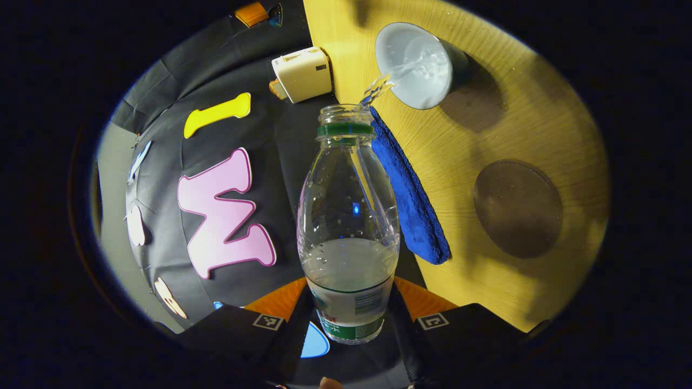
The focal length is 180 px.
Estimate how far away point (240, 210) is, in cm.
38.7
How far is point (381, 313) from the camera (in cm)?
10.5
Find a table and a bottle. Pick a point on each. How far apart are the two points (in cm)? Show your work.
Table: at (486, 123), depth ≈ 8.8 cm
Bottle: at (347, 216), depth ≈ 8.1 cm
Difference across the image ≈ 12.5 cm
Depth difference = 8.8 − 8.1 = 0.7 cm
Distance = √(difference across the image² + depth difference²) = √(12.5² + 0.7²) = 12.5 cm
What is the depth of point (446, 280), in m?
0.306
